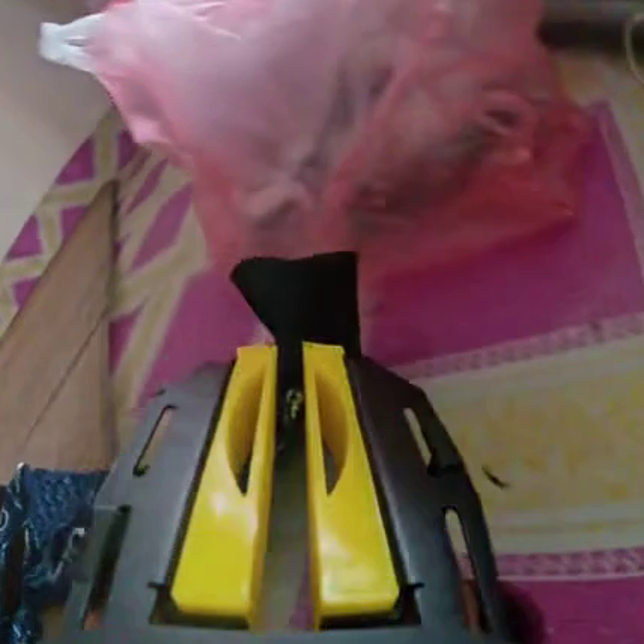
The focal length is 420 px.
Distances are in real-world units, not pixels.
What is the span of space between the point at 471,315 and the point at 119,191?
124.9 cm

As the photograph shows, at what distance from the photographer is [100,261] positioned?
34.27 inches

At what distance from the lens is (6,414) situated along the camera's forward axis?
2.739ft

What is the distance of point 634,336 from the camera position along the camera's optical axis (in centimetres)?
17.0

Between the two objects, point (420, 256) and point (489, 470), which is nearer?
point (489, 470)

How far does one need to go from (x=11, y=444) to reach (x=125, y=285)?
43.6 centimetres

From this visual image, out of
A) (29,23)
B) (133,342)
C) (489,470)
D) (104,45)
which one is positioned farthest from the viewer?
(29,23)

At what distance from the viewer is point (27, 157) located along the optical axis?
131.6 cm

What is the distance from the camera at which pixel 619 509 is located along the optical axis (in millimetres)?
139

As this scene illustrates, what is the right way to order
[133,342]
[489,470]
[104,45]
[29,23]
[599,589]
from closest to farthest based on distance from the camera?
[599,589], [489,470], [104,45], [133,342], [29,23]

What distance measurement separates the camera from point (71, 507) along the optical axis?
36.9 centimetres

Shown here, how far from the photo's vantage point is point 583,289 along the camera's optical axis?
198 mm

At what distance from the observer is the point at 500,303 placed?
0.22m

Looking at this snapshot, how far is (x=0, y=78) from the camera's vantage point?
1130 mm

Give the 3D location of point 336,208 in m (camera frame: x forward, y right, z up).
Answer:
(0.280, 0.010, 0.076)

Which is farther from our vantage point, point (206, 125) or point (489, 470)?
point (206, 125)

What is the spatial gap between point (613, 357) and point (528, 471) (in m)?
0.07

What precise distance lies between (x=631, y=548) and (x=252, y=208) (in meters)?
0.32

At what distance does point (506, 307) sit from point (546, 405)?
6.1cm

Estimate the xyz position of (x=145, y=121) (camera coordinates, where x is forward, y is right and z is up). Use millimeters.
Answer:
(322, -148, 173)

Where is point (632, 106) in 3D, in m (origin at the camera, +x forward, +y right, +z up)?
(0.228, 0.214, 0.149)

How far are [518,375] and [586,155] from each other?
0.16m

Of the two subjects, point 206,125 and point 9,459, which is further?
point 9,459
